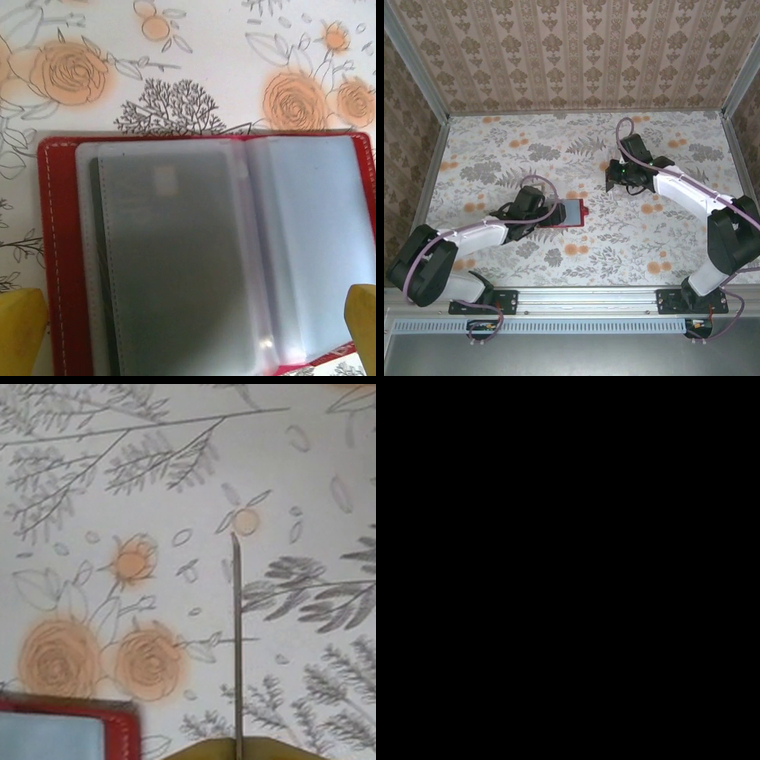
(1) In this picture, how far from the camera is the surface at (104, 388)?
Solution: It's 24.9 centimeters away.
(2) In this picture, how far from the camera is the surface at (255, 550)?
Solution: It's 22.0 centimeters away.
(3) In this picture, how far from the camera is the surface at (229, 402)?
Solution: It's 22.4 centimeters away.
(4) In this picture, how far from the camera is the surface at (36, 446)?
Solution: It's 26.5 centimeters away.
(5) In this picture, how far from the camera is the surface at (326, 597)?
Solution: It's 20.8 centimeters away.
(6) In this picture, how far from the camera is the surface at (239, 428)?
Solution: It's 22.3 centimeters away.
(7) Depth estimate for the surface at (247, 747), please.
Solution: Its depth is about 8.7 centimeters.
